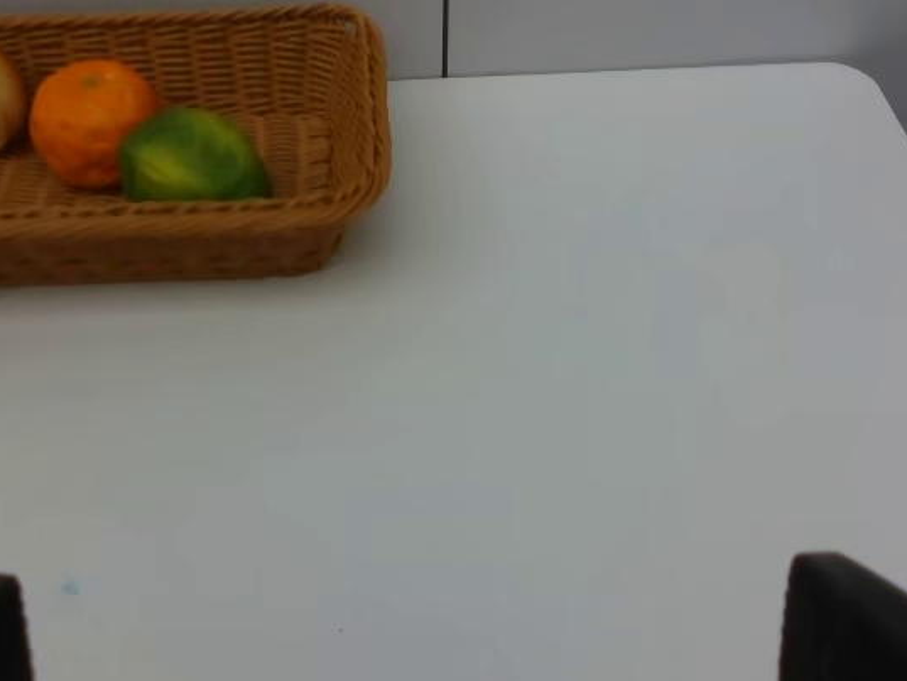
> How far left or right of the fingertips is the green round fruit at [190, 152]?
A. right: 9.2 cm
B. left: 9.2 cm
B
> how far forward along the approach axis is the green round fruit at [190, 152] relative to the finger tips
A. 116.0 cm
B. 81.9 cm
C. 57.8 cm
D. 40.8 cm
D
